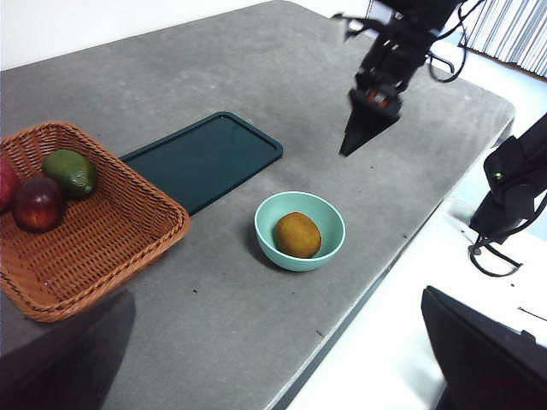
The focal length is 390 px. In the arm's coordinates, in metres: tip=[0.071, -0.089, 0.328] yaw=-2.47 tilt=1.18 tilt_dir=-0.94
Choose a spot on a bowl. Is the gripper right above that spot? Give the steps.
Bowl: at (272, 248)
Going straight down, the gripper lands: below the picture
Error right in the picture ≈ 0.017 m
Error up in the picture ≈ 0.247 m
Picture right, in the arm's axes = (cos(yaw), sin(yaw)) = (cos(-2.47), sin(-2.47)) = (-0.783, -0.622)
Picture up, in the arm's axes = (-sin(yaw), cos(yaw)) = (0.622, -0.783)
Move = error right × picture right + error up × picture up = 0.017 × (-0.783, -0.622) + 0.247 × (0.622, -0.783) = (0.140, -0.204) m
Target = tip + move = (0.071, -0.089) + (0.140, -0.204) = (0.211, -0.293) m
Distance to move = √(0.140² + (-0.204)²) = 0.247 m
Lined up (within 0.02 m)? 0.247 ≥ 0.02, so no
